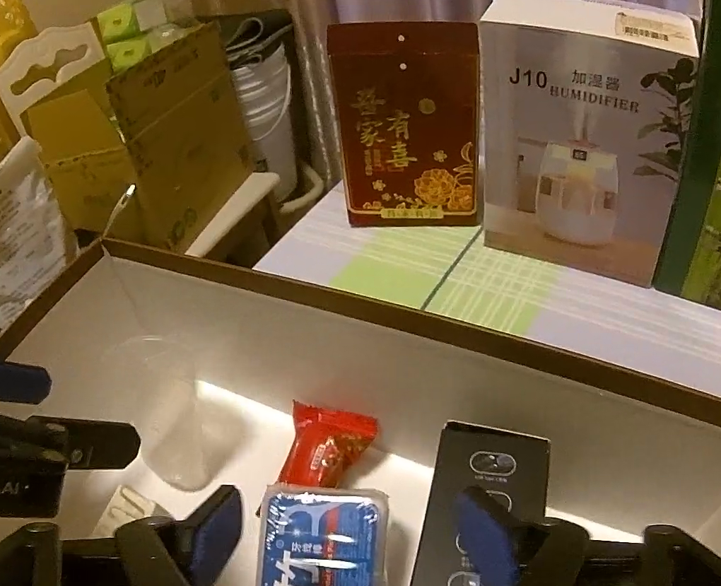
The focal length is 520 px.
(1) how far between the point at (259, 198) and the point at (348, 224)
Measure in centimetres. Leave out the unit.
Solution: 80.3
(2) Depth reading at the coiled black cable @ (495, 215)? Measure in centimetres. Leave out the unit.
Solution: not visible
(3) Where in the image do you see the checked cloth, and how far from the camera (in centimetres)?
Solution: (599, 319), 33.8 cm
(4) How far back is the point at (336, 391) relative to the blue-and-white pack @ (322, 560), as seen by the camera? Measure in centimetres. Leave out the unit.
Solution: 6.4
